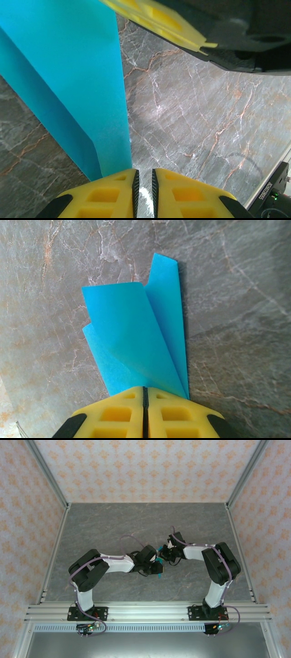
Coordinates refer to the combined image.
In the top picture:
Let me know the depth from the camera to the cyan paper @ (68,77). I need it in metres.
The estimated depth of the cyan paper @ (68,77) from the camera is 0.071 m.
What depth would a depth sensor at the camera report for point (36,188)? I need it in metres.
The estimated depth of point (36,188) from the camera is 0.072 m.
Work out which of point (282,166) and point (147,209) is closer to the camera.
Of point (282,166) and point (147,209), the shallower in depth is point (147,209).
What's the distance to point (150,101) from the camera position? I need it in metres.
The camera is separated from point (150,101) by 0.103 m.
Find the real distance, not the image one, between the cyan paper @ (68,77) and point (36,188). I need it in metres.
The Euclidean distance from the cyan paper @ (68,77) to point (36,188) measures 0.047 m.
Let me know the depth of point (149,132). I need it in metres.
Point (149,132) lies at roughly 0.107 m from the camera.
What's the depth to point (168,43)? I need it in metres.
The depth of point (168,43) is 0.103 m.
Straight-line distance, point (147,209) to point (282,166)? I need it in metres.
The distance of point (147,209) from point (282,166) is about 0.343 m.
